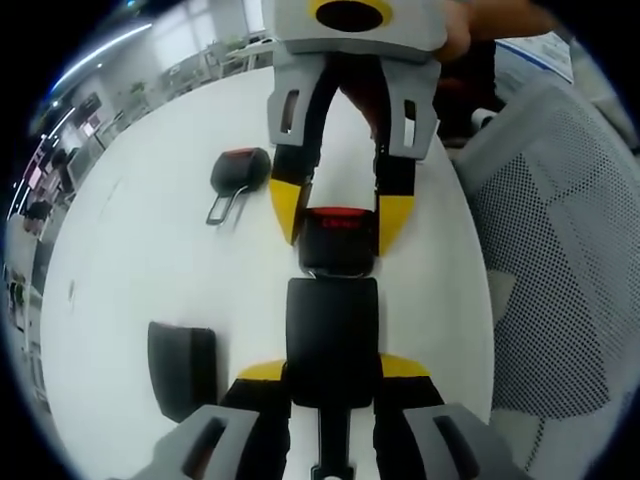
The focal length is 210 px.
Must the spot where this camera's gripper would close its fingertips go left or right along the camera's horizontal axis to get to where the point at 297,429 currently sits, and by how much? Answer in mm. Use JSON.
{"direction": "left", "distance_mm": 24}

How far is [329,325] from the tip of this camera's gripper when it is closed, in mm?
27

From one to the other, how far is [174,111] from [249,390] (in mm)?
589

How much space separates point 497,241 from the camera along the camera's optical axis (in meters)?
0.157

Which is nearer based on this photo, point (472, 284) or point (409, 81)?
point (409, 81)

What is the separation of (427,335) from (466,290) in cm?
4.9

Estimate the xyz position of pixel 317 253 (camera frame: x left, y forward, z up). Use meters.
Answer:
(0.007, 0.130, 0.000)

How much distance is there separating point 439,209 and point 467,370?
13.5 cm

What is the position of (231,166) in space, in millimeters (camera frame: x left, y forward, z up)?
(88, 166, 80)

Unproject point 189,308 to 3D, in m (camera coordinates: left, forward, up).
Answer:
(0.109, 0.136, -0.042)

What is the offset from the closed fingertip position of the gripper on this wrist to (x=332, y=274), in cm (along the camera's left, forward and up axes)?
(0.1, 1.7, 4.6)

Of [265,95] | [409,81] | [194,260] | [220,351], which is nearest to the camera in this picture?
[409,81]

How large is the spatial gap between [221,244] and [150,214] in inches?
5.06

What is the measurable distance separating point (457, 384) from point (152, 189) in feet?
1.249

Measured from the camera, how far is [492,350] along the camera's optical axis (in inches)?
4.51

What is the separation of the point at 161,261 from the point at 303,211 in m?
0.146

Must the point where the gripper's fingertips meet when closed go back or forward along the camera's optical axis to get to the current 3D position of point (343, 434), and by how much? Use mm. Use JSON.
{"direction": "back", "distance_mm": 35}

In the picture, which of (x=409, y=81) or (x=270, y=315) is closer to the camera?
(x=409, y=81)

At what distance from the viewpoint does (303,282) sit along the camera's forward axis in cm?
11.2

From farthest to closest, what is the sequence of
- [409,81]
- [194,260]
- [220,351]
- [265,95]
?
[265,95] → [194,260] → [220,351] → [409,81]

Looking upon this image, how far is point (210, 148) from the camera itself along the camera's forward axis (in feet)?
0.720

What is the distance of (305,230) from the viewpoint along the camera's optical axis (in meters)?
0.134

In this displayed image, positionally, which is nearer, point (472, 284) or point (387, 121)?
point (387, 121)

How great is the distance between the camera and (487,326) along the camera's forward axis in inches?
4.84

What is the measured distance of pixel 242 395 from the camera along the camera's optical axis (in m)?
0.067

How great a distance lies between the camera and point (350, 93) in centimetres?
11.1

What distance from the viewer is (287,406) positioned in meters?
0.079
